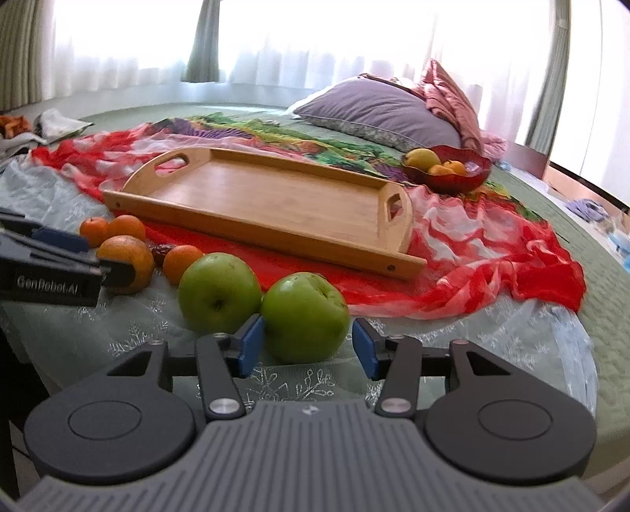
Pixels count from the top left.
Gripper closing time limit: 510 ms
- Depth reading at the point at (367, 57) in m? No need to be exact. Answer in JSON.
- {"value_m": 1.42}
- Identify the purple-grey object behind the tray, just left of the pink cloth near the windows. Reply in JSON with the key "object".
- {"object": "pillow"}
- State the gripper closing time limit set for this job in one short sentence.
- The gripper closing time limit is 510 ms.
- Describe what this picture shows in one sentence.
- A robot gripper faces two green apples, some orange fruits and a wooden tray set on colorful cloths, with a bowl of fruit, a pillow and curtained windows behind them.
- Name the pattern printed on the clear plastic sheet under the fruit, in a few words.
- White snowflake-like designs
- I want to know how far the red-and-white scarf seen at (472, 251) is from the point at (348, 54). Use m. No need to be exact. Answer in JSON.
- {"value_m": 1.60}
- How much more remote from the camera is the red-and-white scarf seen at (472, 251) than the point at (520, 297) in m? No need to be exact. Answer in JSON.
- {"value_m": 0.08}
